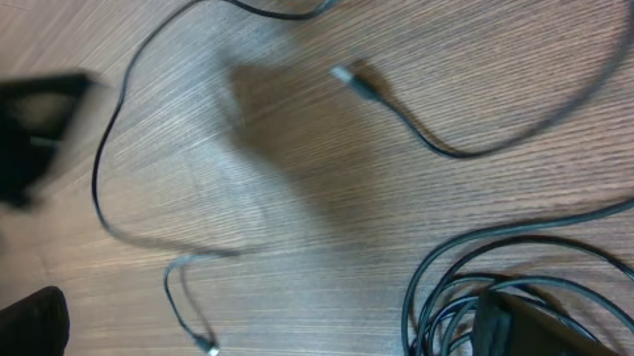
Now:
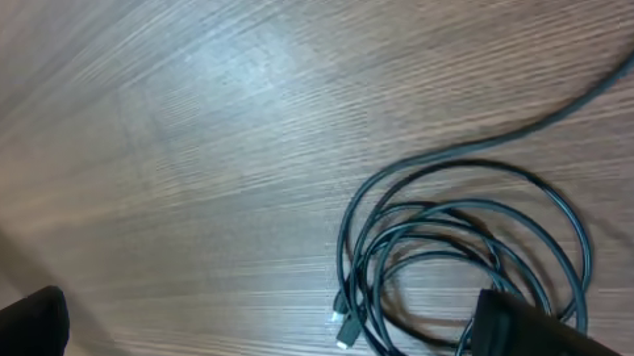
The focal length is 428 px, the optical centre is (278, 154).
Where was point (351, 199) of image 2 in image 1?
[419, 266]
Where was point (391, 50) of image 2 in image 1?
[463, 126]
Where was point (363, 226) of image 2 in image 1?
[430, 294]
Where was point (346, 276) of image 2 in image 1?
[411, 343]
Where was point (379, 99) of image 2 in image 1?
[450, 171]
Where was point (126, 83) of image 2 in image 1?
[200, 140]
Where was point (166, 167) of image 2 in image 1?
[232, 221]
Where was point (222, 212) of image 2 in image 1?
[286, 268]
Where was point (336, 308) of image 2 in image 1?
out of view
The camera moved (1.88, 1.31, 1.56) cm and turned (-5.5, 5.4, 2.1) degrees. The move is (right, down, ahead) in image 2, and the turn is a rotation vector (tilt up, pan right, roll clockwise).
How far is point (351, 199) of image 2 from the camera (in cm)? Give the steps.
Same point in image 1: (419, 266)
Lens distortion: small
Corrected for the turn = (419, 266) rotated by (5.5, -5.4, -2.1) degrees = (376, 216)
Disparity in x = 376 - 351 = 25 px
Pixels from centre = 376 - 278 = 98 px
Depth = (focal length * move right - pixels from centre * move ahead) / disparity = (428 * 1.88 - 98 * 1.56) / 25 = (804.64 - 152.88) / 25 = 651.76 / 25 = 26.1 cm
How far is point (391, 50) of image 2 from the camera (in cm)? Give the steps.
Same point in image 1: (463, 126)
Lens distortion: small
Corrected for the turn = (463, 126) rotated by (5.5, -5.4, -2.1) degrees = (417, 80)
Disparity in y = 80 - 50 = 30 px
Pixels from centre = 80 - 154 = -74 px
Depth = (focal length * move down - pixels from centre * move ahead) / disparity = (428 * 1.31 - (-74) * 1.56) / 30 = (560.68 - (-115.44)) / 30 = 676.12 / 30 = 22.5 cm
